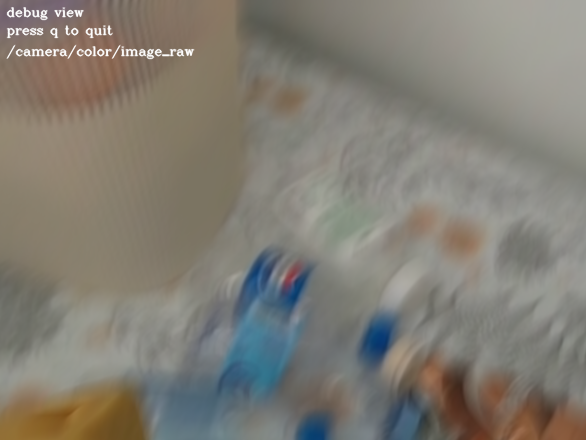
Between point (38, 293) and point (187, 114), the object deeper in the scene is point (38, 293).
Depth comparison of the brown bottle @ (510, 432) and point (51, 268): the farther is point (51, 268).
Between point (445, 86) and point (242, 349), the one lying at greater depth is point (445, 86).
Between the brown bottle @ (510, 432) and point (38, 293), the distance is 38.3 centimeters.
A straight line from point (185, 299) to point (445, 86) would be 37.9 centimeters long.
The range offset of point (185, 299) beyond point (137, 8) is 15.5 centimeters.
